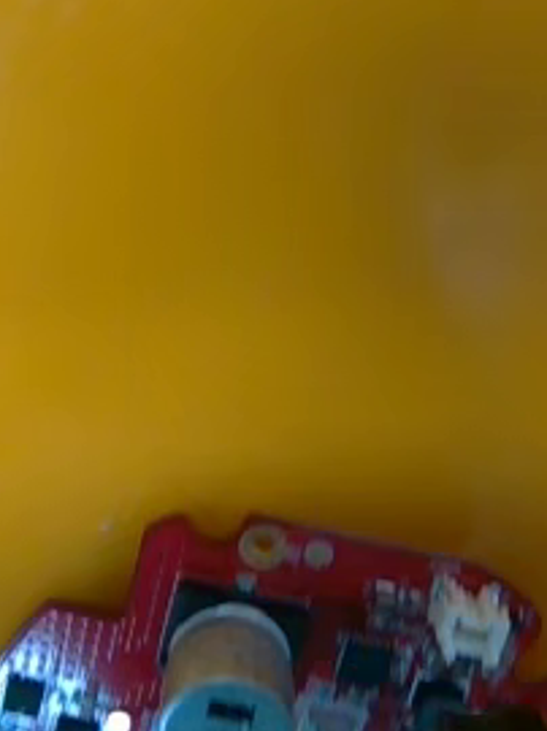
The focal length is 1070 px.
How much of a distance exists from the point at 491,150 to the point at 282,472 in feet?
0.158

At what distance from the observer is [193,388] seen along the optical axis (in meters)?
0.133

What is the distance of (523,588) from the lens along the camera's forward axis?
0.154m

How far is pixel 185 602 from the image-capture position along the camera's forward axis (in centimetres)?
13.9

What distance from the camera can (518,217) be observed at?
0.426 feet

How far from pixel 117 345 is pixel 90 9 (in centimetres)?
4.0

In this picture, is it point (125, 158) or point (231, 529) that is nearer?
point (125, 158)

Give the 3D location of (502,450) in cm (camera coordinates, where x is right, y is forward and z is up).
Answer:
(3.0, 14.4, -1.1)

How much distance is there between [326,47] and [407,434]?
51mm

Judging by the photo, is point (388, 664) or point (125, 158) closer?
point (125, 158)

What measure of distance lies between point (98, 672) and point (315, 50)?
8.4cm

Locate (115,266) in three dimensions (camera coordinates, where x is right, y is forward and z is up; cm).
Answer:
(-1.9, 12.4, 1.2)

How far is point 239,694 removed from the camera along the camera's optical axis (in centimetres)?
12.5

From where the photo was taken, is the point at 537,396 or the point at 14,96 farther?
the point at 537,396

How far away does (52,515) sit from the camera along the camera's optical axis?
13.7 centimetres

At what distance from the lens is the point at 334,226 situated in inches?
4.97

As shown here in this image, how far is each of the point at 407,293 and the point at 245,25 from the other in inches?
1.52

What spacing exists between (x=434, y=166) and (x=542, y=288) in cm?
2.2

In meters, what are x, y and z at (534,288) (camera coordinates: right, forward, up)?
(0.032, 0.134, 0.010)

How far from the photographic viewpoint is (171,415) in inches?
5.26

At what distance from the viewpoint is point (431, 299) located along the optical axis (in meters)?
0.133
